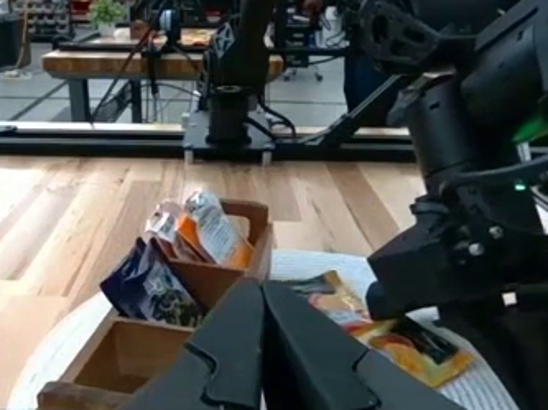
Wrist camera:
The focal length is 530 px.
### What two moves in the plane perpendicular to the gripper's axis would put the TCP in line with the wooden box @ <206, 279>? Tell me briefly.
Shift 2.0 centimetres to the left and 10.6 centimetres down.

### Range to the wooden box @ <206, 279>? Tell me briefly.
I'd estimate 35.6 centimetres.

